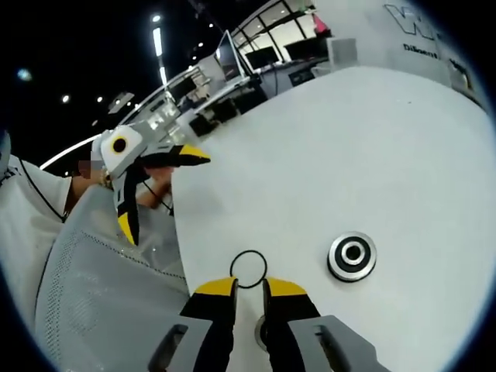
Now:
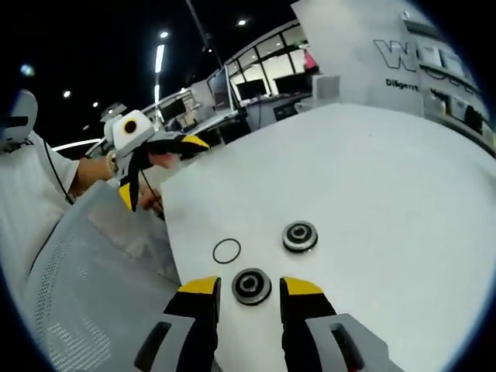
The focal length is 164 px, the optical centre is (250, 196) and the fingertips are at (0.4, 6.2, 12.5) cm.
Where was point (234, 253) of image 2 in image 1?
[260, 273]
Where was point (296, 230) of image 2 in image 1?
[350, 247]
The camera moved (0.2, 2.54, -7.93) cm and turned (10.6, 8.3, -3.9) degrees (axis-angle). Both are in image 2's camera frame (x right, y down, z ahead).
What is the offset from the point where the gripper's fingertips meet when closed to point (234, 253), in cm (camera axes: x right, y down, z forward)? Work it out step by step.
Same point in image 1: (260, 273)
Lens distortion: small
With the camera's turn undone = (260, 273) rotated by (-10.6, -8.3, 3.9) degrees = (229, 314)
Disparity in y = 314 - 253 = 61 px
Pixels from centre = 314 - 196 = 118 px
Depth = (focal length · move down - pixels from centre · move ahead) / disparity = (164 · 2.54 - 118 · (-7.93)) / 61 = (416.56 - (-935.74)) / 61 = 1352.3 / 61 = 22.2 cm
Right of the camera ≈ -2.2 cm
Down from the camera ≈ 8.0 cm
From the fingertips = (right, down, depth) - fingertips = (-2.2, 8.0, 22.2) - (0.4, 6.2, 12.5) = (-2.6, 1.8, 9.7) cm
If I closed now, would that point be between the fingertips? no
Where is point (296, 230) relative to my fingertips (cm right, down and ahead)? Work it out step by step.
Same point in image 1: (350, 247)
Lens distortion: too large to triangulate
Estimated depth ≈ 19.1 cm
Right of the camera ≈ 5.6 cm
Down from the camera ≈ 4.1 cm
From the fingertips = (right, down, depth) - fingertips = (5.6, 4.1, 19.1) - (0.4, 6.2, 12.5) = (5.2, -2.1, 6.6) cm
If I closed now, would that point be between the fingertips? no
